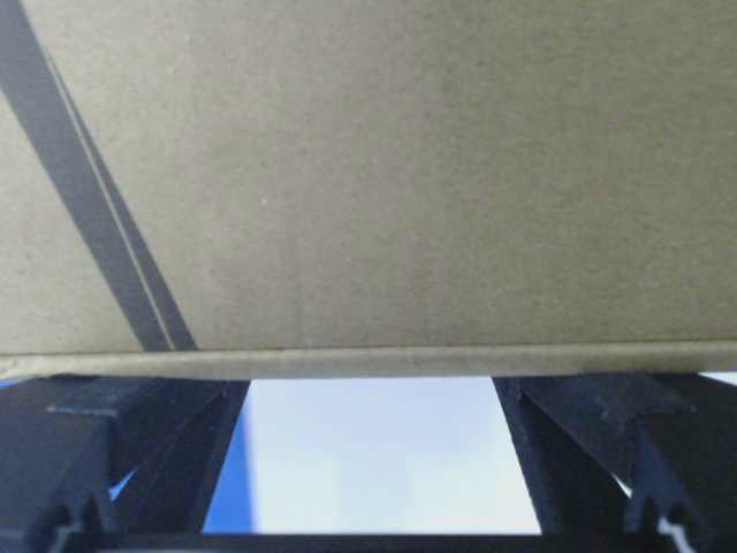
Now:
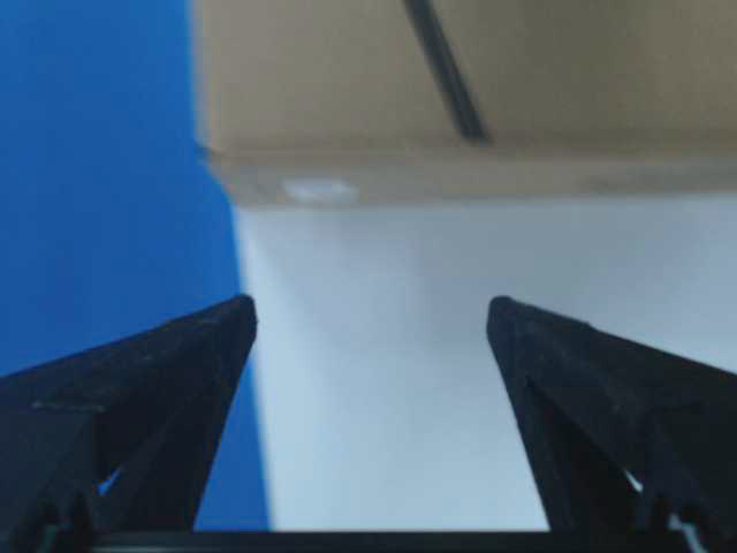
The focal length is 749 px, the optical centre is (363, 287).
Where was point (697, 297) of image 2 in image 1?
out of view
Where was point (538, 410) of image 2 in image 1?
on the gripper
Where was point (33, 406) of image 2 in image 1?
on the gripper
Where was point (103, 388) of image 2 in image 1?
on the gripper
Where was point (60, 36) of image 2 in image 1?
out of view
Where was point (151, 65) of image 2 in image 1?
out of view
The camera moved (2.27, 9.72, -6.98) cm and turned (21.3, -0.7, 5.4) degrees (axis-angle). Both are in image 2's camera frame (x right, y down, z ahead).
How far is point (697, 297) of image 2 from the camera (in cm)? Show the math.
In image 1: out of view, so can't triangulate
Estimated depth: about 31.6 cm
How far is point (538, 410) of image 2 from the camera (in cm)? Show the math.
In image 1: it moves with the camera, so can't triangulate
Estimated depth: about 13.7 cm
